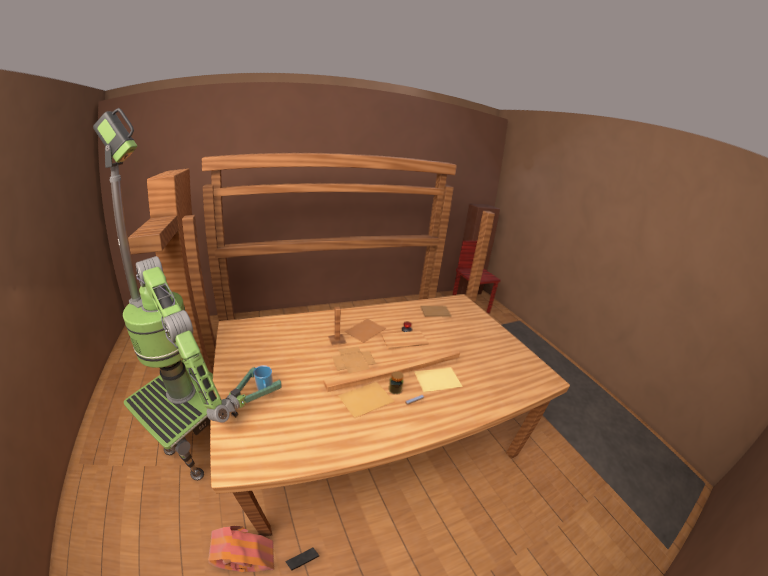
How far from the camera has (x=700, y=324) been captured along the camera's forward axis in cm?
164.5

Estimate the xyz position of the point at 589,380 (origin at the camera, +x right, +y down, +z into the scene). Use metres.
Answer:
(2.158, 0.971, 2.709)

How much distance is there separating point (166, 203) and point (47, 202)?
1.174 m

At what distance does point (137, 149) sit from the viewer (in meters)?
2.137

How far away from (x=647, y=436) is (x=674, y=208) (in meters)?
2.058

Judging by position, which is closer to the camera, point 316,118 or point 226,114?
point 226,114

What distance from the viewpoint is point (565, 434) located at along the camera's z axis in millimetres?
2091

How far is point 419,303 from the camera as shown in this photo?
2346mm

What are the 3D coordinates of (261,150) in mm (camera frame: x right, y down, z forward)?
(-1179, -1323, 2666)

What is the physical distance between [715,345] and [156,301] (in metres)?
3.698

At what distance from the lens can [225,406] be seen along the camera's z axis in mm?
1095

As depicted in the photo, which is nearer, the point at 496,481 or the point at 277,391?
the point at 277,391

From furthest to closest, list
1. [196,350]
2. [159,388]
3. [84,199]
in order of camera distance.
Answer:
[84,199], [159,388], [196,350]

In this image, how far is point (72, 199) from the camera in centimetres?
165.8

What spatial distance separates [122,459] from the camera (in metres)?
1.414

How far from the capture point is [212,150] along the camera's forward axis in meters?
2.474

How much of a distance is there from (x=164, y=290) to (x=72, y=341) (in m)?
1.738

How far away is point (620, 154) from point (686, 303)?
1501 mm

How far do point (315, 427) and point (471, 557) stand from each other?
3.950 feet

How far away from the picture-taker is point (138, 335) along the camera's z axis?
3.761 feet

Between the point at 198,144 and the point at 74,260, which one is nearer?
the point at 74,260

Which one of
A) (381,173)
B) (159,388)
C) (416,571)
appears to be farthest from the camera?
(381,173)

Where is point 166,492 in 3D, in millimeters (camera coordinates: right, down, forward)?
(-1364, 1283, 1336)
